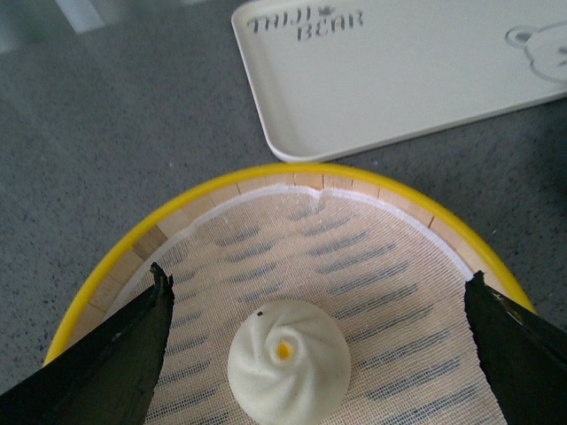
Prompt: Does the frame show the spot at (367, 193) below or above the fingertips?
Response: In the frame, the spot at (367, 193) is above the fingertips.

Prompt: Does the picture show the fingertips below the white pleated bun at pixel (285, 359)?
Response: No.

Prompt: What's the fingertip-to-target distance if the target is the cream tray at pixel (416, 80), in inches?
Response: Looks like 11.9 in.

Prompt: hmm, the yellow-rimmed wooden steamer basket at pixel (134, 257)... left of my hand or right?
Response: I'd say left.

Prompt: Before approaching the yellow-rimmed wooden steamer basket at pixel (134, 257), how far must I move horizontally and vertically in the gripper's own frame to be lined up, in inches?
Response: You'd move 3.6 in left and 1.9 in down.

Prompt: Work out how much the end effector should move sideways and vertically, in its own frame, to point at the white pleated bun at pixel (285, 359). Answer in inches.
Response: Shift 0.3 in left and 2.2 in down.

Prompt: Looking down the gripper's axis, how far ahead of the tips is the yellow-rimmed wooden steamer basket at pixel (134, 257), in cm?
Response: Roughly 8.2 cm.

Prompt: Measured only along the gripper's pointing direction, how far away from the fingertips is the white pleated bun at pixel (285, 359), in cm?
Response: Around 2.1 cm forward.

